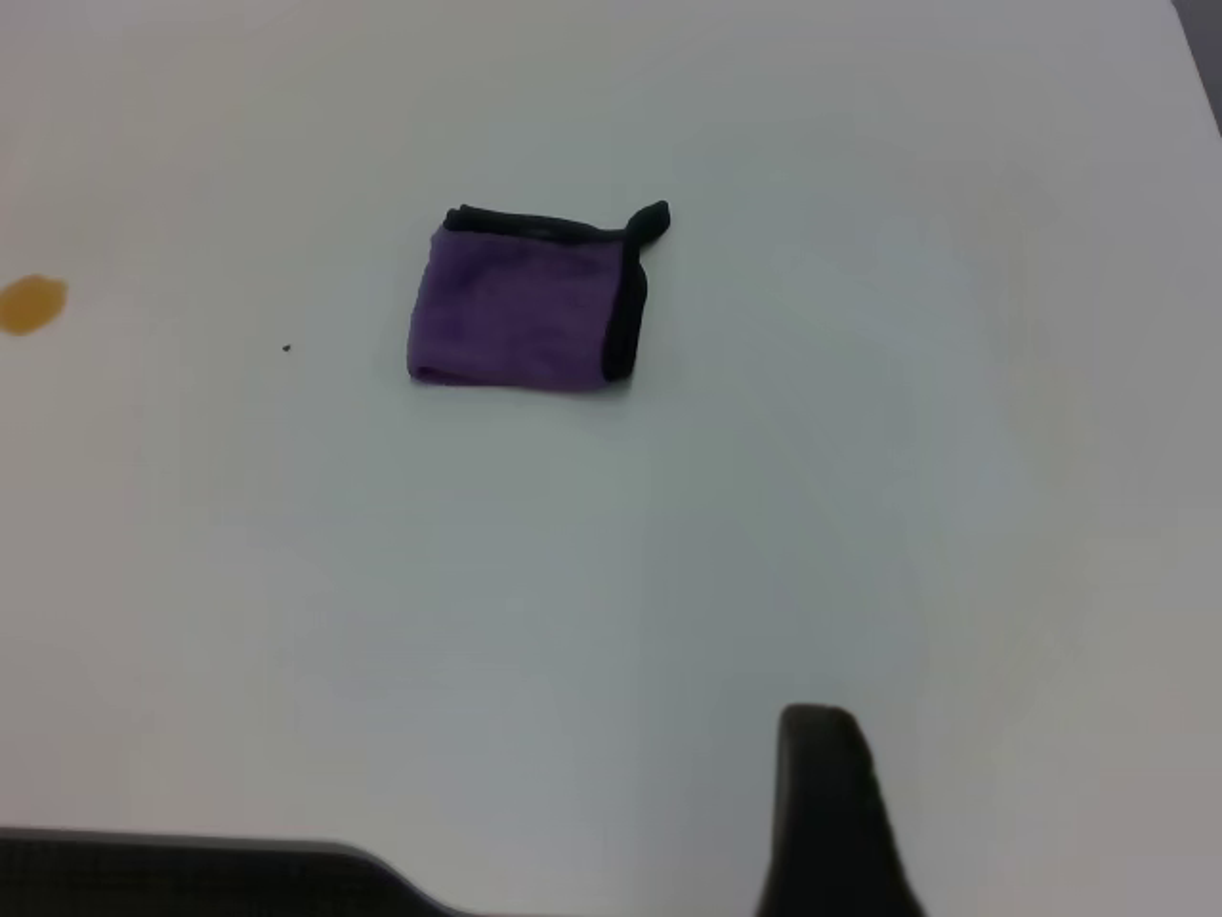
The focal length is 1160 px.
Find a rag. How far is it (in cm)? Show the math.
Pixel: (522, 304)
Opposite edges: (417, 297), (646, 297)
Size in pixels = 646 − 417 = 229 px
Real size ≈ 11.5 cm
Distance = focal length × real size / size in pixels = 1160 × 11.5 / 229 = 58.3 cm
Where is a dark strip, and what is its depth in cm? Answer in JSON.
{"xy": [191, 868], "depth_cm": 44.9}
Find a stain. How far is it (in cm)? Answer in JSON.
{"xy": [33, 300], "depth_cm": 60.0}
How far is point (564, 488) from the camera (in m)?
0.536
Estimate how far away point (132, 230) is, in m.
0.626
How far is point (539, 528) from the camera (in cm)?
52.6
